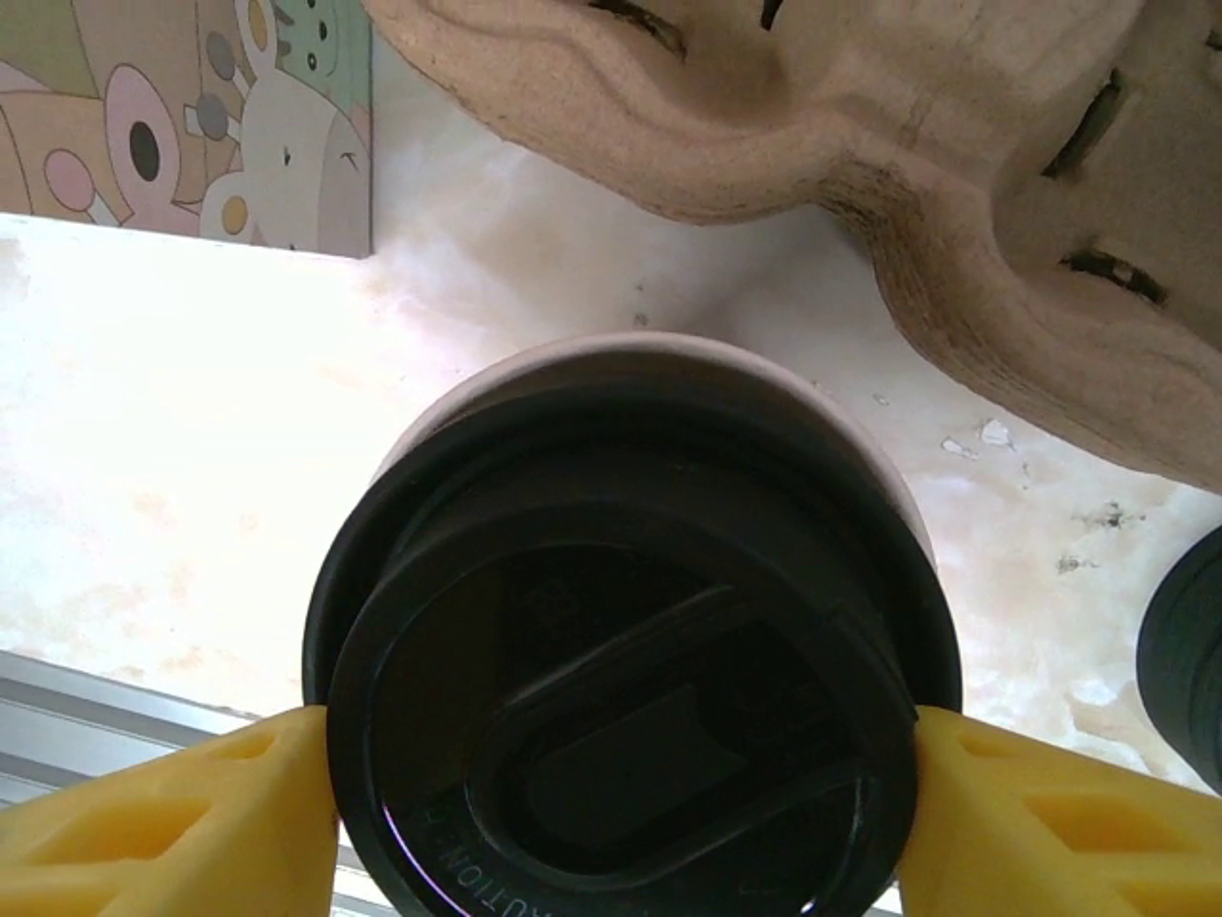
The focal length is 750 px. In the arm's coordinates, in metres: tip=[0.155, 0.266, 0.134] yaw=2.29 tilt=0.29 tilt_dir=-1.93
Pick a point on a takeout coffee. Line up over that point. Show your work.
Takeout coffee: at (629, 631)
Where the gripper would land: (616, 750)
Gap right in the image ≈ 0.002 m
Gap up in the image ≈ 0.019 m
Image right, in the arm's axes = (cos(yaw), sin(yaw)) = (cos(2.29), sin(2.29)) = (-0.659, 0.752)
Image up, in the arm's axes = (-sin(yaw), cos(yaw)) = (-0.752, -0.659)
Move = gap right · image right + gap up · image up = 0.002 · (-0.659, 0.752) + 0.019 · (-0.752, -0.659) = (-0.016, -0.011) m
Target = tip + move = (0.155, 0.266) + (-0.016, -0.011) = (0.139, 0.255) m
Length of the move = √((-0.016)² + (-0.011)²) = 0.019 m
Already lined up (within 0.02 m)? 0.019 < 0.02, so yes
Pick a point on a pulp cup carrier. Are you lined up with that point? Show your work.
Pulp cup carrier: at (860, 153)
Where the gripper would land: (616, 750)
Gap right in the image ≈ 0.032 m
Gap up in the image ≈ 0.077 m
Image right, in the arm's axes = (cos(yaw), sin(yaw)) = (cos(2.29), sin(2.29)) = (-0.659, 0.752)
Image up, in the arm's axes = (-sin(yaw), cos(yaw)) = (-0.752, -0.659)
Move = gap right · image right + gap up · image up = 0.032 · (-0.659, 0.752) + 0.077 · (-0.752, -0.659) = (-0.079, -0.027) m
Target = tip + move = (0.155, 0.266) + (-0.079, -0.027) = (0.076, 0.239) m
Length of the move = √((-0.079)² + (-0.027)²) = 0.083 m
Lined up (within 0.02 m)? 0.083 ≥ 0.02, so no
